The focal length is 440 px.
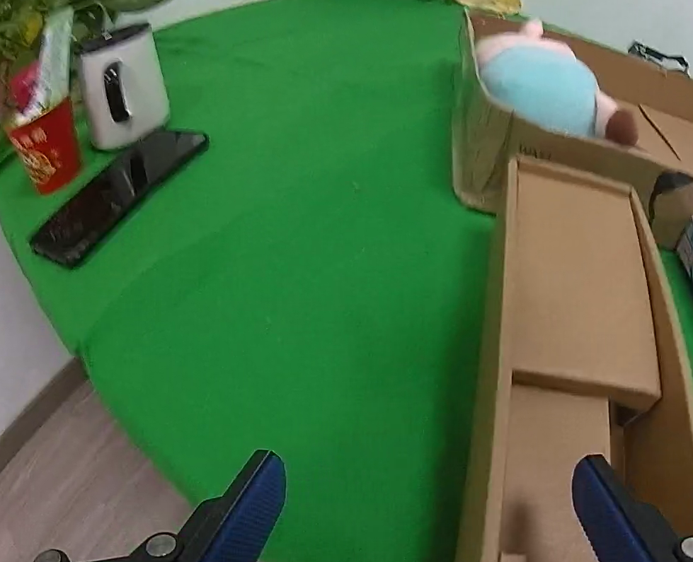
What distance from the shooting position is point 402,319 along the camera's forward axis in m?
0.21

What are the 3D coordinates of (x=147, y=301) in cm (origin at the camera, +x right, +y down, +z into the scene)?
(-11.3, 0.9, 22.6)

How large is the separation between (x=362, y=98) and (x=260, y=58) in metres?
0.21

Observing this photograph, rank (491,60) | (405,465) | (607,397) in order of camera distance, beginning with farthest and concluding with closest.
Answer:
(491,60) > (405,465) > (607,397)

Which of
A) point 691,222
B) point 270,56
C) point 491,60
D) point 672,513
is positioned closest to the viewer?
point 672,513

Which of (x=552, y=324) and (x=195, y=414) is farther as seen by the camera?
(x=195, y=414)

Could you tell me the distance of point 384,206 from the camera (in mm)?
278

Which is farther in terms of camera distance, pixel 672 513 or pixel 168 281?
pixel 168 281

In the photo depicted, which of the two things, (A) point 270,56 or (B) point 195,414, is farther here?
(A) point 270,56

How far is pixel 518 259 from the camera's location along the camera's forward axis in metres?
0.18

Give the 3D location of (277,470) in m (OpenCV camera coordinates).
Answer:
(-0.020, 0.049, 0.105)

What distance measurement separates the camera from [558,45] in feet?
0.94

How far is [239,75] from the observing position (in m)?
0.47

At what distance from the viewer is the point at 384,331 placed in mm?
210

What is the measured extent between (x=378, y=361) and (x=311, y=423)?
0.04 metres

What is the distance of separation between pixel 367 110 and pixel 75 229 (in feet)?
0.88

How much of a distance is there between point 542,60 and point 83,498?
113.4 centimetres

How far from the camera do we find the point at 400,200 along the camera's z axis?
28.3cm

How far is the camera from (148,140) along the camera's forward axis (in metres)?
0.35

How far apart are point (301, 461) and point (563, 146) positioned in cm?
21.6

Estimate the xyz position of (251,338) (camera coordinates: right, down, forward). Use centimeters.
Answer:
(-4.7, 2.7, 20.8)

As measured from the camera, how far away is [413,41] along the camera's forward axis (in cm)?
58.2

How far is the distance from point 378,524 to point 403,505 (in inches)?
0.50
